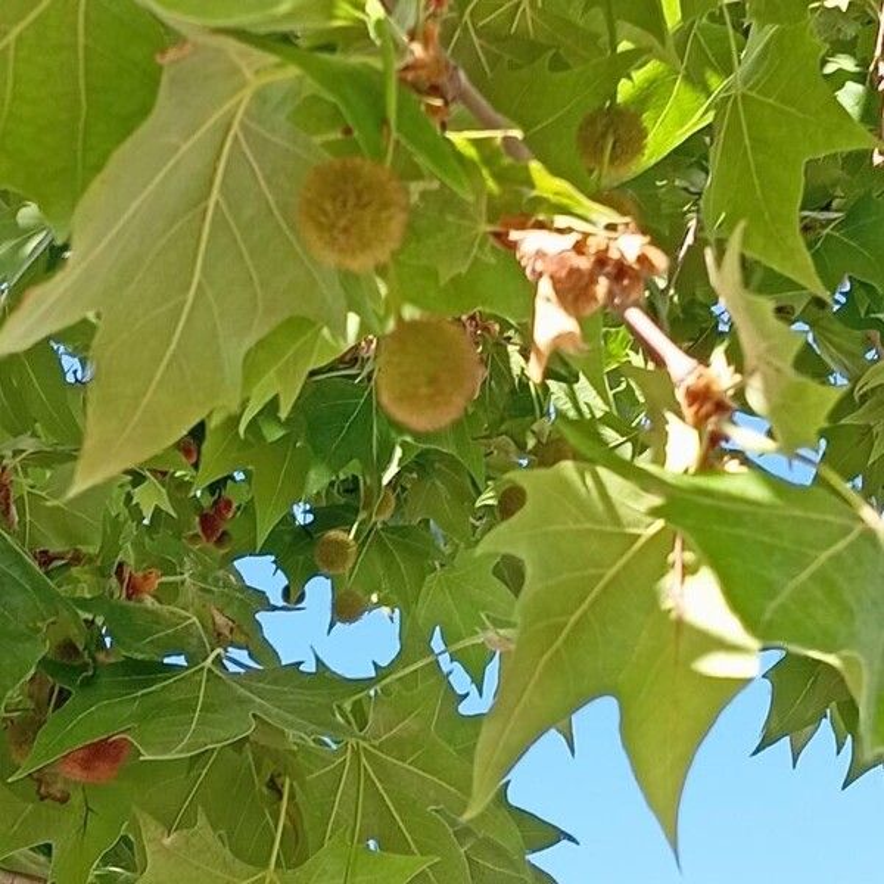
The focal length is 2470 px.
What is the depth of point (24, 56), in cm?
67.1
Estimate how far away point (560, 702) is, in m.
0.62
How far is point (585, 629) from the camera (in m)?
0.64
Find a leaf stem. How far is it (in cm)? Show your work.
Location: (416, 666)
Endpoints: (345, 702), (483, 635)
Size in the image = √((483 − 345)² + (702 − 635)²) = 153 px
Physical size ≈ 5.5 cm
Depth = focal length × physical size / size in the image = 2470 × 5.5 / 153 = 88.8 cm
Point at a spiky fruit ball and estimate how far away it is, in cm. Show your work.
Location: (352, 212)
Endpoints: (338, 158), (366, 270)
Size in the image = √((366 − 338)² + (270 − 158)²) = 115 px
Physical size ≈ 3.0 cm
Depth = focal length × physical size / size in the image = 2470 × 3.0 / 115 = 64.4 cm
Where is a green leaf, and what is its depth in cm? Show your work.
Location: (600, 634)
Endpoints: (565, 466), (671, 840)
Size in the image = √((671 − 565)² + (840 − 466)²) = 389 px
Physical size ≈ 9.9 cm
Depth = focal length × physical size / size in the image = 2470 × 9.9 / 389 = 62.9 cm
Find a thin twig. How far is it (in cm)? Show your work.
Location: (489, 115)
Endpoints: (454, 67), (528, 161)
Size in the image = √((528 − 454)² + (161 − 67)²) = 120 px
Physical size ≈ 3.0 cm
Depth = focal length × physical size / size in the image = 2470 × 3.0 / 120 = 61.8 cm
